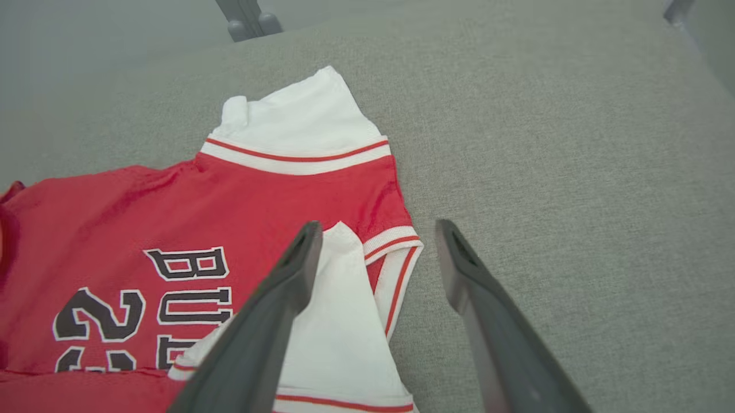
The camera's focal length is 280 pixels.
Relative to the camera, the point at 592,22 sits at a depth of 28.5cm.
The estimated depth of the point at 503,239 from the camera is 20.1cm.
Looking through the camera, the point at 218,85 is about 30.8cm away.
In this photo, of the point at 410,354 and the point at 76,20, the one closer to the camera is the point at 410,354.
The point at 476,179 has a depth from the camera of 22.1cm.
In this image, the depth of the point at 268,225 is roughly 22.1cm.
